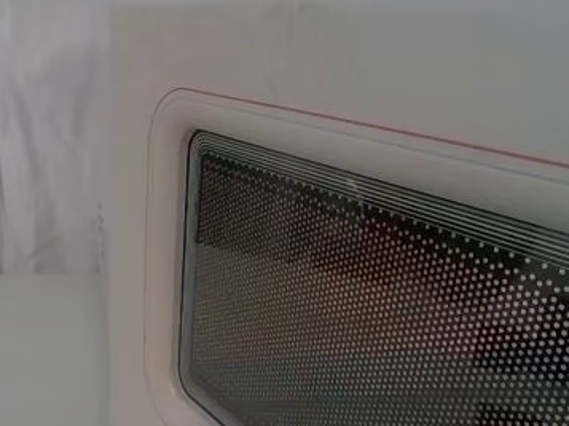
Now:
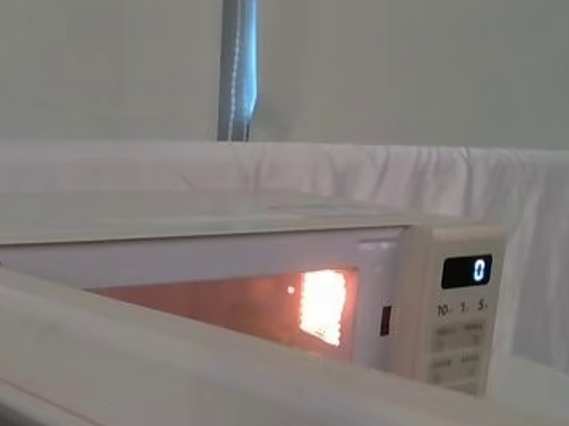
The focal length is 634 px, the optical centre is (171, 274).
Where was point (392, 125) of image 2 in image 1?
out of view
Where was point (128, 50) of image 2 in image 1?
out of view
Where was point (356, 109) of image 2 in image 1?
out of view
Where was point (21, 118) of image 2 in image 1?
out of view
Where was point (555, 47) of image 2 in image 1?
out of view
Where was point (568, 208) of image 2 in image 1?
out of view
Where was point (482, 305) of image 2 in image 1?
out of view
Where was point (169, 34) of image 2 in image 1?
out of view
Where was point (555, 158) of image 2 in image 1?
out of view
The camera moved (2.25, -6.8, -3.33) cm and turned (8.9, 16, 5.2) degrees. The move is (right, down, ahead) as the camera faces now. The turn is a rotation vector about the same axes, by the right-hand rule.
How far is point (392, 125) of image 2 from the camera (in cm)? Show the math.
In image 1: out of view, so can't triangulate
Estimated depth ≈ 116.2 cm
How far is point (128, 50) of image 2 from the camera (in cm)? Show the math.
In image 1: out of view, so can't triangulate
Estimated depth ≈ 94.4 cm
